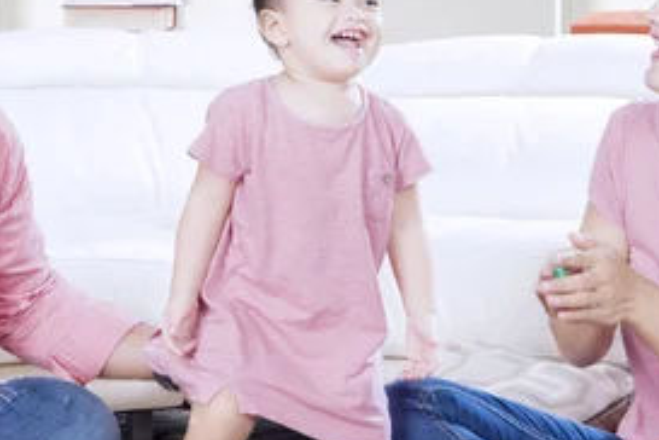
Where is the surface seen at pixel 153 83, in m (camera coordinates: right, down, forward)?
(-0.31, -0.24, 3.57)

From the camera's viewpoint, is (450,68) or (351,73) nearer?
(351,73)

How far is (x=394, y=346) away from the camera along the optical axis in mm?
2706

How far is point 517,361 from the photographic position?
8.72 ft

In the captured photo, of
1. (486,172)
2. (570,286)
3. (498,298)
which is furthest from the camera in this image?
(486,172)

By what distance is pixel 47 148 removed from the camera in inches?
132

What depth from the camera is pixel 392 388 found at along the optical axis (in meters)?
2.26

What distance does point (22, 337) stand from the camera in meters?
2.33

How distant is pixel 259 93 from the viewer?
2212 millimetres

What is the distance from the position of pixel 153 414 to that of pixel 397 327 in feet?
2.42

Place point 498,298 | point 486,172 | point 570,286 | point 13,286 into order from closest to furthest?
point 570,286, point 13,286, point 498,298, point 486,172

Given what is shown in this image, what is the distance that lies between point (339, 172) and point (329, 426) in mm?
270

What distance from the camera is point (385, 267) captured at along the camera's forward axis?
287 centimetres

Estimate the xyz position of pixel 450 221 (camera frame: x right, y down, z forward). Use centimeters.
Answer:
(18, 0, 302)

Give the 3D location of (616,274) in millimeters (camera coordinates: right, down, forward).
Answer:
(270, 51, 1931)

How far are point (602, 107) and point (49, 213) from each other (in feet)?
2.95

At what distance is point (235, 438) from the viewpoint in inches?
85.3

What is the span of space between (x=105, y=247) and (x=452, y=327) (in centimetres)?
49

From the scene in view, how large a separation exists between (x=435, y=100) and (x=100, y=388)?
0.92m

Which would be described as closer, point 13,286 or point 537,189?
point 13,286

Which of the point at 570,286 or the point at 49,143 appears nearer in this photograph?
the point at 570,286

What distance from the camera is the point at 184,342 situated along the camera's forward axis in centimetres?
221

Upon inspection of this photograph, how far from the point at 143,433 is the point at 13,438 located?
1056 millimetres
